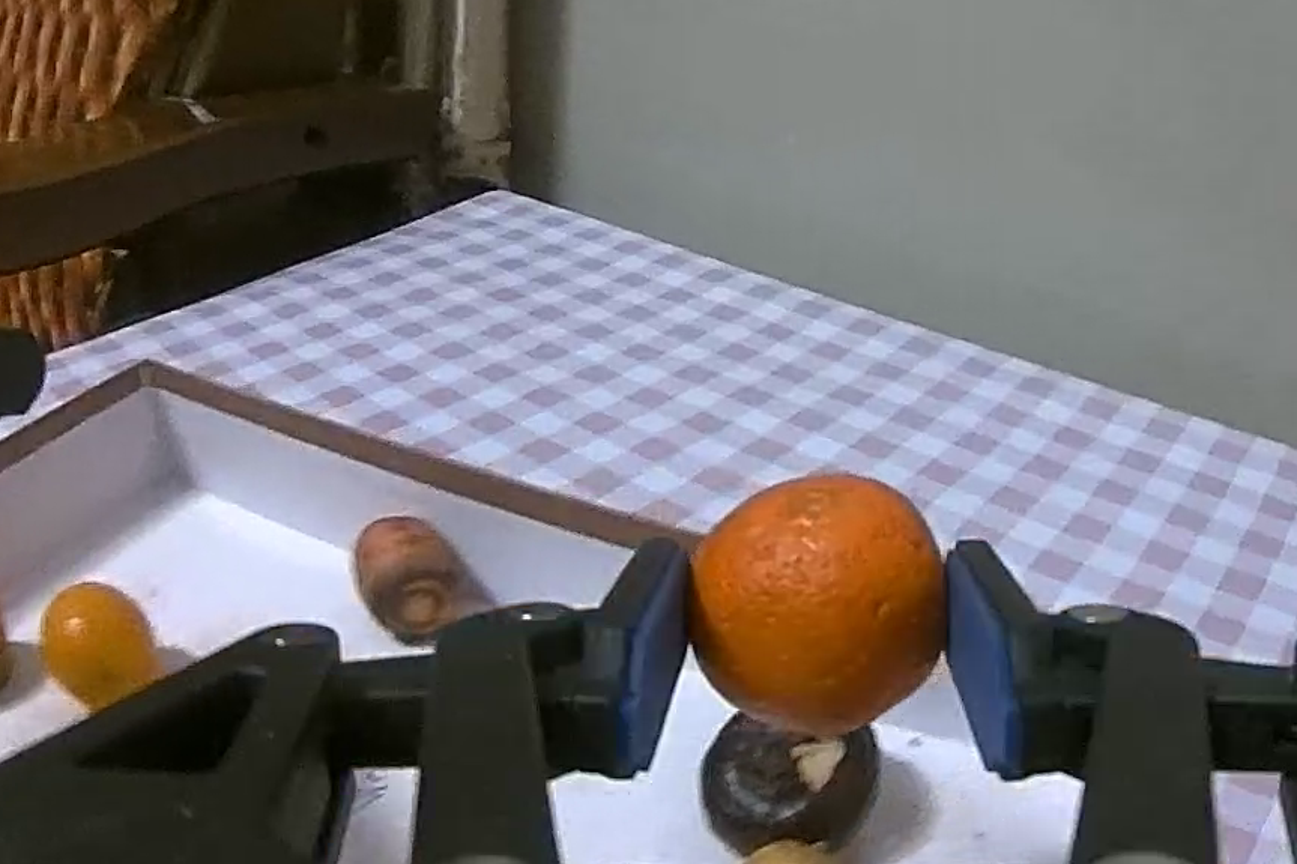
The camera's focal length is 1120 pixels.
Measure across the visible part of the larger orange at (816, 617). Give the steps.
Actual span ≈ 3.3 cm
Opposite edges: (816, 475), (816, 735)
Span in pixels = 735 − 475 = 260 px
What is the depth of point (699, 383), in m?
0.46
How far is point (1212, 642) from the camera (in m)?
0.33
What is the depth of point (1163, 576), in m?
0.36
